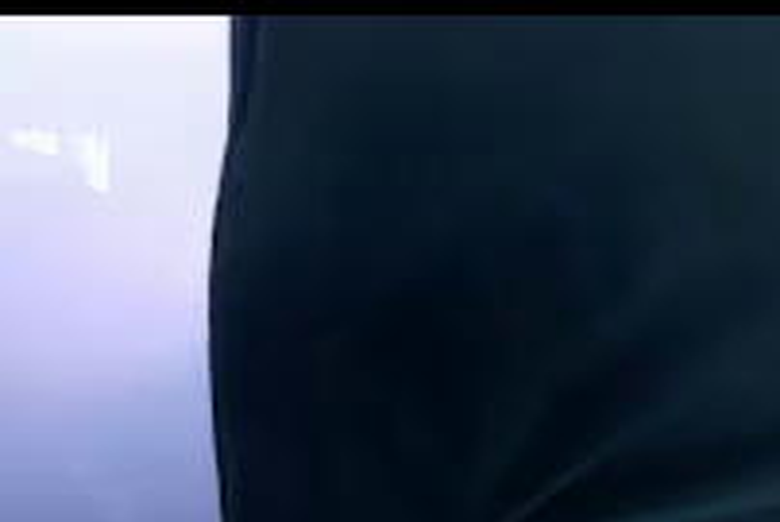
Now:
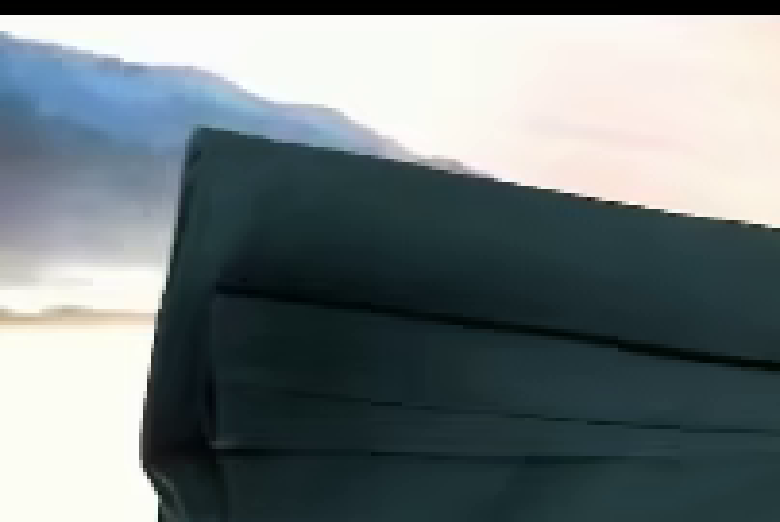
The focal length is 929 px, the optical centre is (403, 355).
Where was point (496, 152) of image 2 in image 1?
out of view
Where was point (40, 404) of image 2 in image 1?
[112, 334]
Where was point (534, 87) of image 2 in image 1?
out of view
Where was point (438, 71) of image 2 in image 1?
out of view
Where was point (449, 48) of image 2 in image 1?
out of view
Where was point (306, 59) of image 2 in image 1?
out of view
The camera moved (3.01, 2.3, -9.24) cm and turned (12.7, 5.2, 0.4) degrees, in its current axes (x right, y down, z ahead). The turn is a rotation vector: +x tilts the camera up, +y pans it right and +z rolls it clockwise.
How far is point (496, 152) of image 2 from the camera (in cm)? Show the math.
Same point in image 1: out of view, so can't triangulate
Depth by eye: about 31.3 cm
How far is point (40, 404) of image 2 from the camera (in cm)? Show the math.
Same point in image 1: (112, 334)
Lens distortion: small
Corrected for the turn = (112, 334) rotated by (-12.7, -5.2, -0.4) degrees = (10, 548)
Shift in y = 548 - 404 = 144 px
Pixels from centre = 548 - 355 = 193 px
Depth = (focal length * move down - pixels from centre * move ahead) / shift = (929 * 2.3 - 193 * (-9.24)) / 144 = (2136.7 - (-1783.32)) / 144 = 3920.02 / 144 = 27.2 cm
